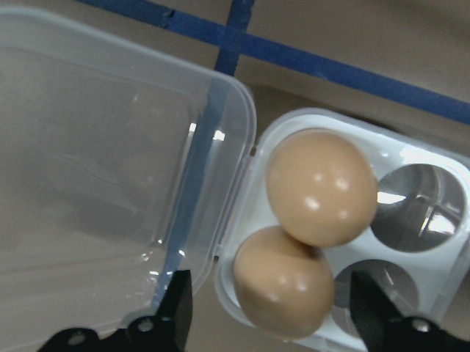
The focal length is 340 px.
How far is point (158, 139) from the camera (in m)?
0.177
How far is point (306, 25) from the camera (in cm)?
16.4
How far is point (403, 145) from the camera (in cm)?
15.0
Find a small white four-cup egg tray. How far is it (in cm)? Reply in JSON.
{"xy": [433, 274], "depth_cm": 16.0}
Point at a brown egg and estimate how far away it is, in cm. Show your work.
Pixel: (284, 285)
Edges: (235, 257), (328, 313)
Span in pixels = √((328 − 235)² + (313 − 257)²) = 109 px
Real span ≈ 4.4 cm
Distance from the camera = focal length × real span ÷ span in pixels = 340 × 4.4 ÷ 109 = 13.7 cm
